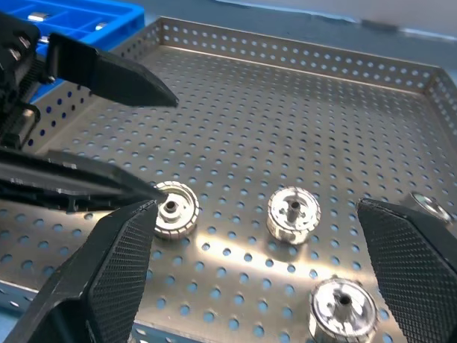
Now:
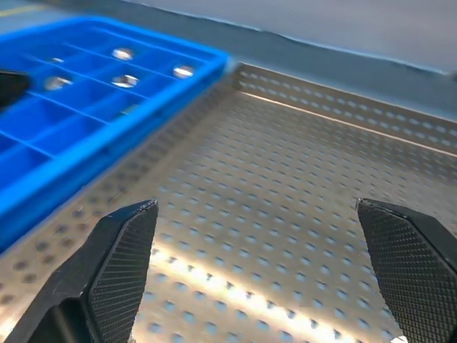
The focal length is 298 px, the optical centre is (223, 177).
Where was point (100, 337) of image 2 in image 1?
on the gripper
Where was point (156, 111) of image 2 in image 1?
hidden
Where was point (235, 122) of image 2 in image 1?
[161, 72]
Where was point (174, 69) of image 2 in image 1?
[94, 27]
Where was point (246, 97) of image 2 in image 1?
[171, 50]
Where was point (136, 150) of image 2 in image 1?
[55, 92]
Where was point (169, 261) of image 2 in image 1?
hidden
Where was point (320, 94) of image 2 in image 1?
[239, 39]
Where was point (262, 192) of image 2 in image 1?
[186, 123]
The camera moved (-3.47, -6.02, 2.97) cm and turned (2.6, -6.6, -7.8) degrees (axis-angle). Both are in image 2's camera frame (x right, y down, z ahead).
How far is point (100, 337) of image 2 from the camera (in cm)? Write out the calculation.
Same point in image 1: it moves with the camera, so can't triangulate
Estimated depth ≈ 6.1 cm
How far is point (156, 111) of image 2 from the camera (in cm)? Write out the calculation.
Same point in image 1: hidden, so can't triangulate
Estimated depth ≈ 27.9 cm
